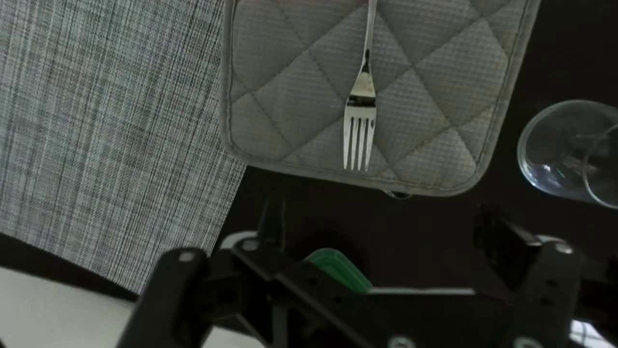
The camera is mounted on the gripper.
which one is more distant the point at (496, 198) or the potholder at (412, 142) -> The point at (496, 198).
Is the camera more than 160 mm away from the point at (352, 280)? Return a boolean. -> True
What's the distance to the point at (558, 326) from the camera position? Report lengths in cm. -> 7.4 cm.
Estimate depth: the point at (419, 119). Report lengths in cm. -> 25.7 cm.
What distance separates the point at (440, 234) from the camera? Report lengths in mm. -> 397 mm.
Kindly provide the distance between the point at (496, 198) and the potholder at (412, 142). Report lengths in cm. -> 17.8 cm.
